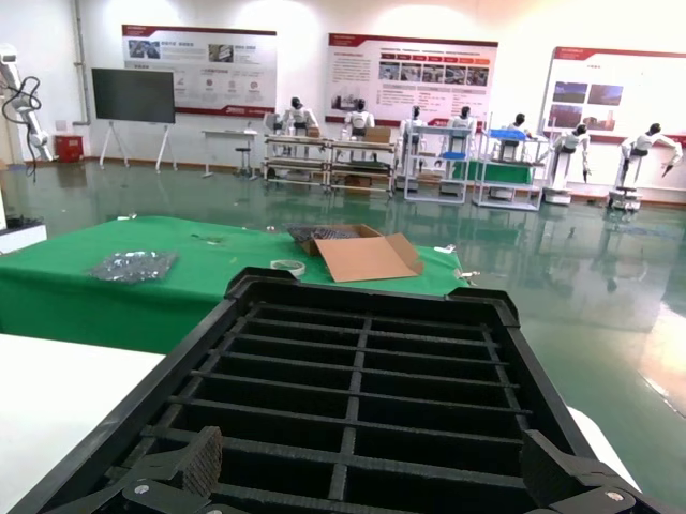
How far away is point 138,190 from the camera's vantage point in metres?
5.44

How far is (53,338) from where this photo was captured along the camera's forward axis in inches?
39.01

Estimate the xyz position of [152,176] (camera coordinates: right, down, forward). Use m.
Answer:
(-2.933, -1.277, 6.369)

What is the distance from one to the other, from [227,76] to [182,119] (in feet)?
3.31

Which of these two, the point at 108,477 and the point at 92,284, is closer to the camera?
the point at 108,477

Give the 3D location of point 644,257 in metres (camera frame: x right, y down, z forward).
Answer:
(3.200, -0.025, 4.441)

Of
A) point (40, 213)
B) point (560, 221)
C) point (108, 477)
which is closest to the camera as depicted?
point (108, 477)

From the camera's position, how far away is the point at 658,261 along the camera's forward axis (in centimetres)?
437.4

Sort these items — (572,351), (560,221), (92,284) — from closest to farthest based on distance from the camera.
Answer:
1. (92,284)
2. (572,351)
3. (560,221)

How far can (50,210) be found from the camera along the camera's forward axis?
13.879 ft

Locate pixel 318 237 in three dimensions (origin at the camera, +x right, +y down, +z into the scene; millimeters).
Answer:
(-79, -68, 1266)

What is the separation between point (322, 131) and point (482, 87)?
8.388ft

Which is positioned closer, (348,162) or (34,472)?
(34,472)

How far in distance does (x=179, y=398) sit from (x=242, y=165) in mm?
6925

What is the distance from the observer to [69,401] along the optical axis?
0.52 meters

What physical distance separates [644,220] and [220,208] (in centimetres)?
602.9

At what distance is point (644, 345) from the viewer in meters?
2.64

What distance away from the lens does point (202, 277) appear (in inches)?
39.60

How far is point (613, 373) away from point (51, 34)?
7903 millimetres

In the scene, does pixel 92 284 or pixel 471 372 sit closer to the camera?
pixel 471 372

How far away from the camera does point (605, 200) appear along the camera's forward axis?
248.70 inches

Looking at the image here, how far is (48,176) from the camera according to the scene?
5793 millimetres

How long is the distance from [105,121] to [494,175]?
6.12 meters
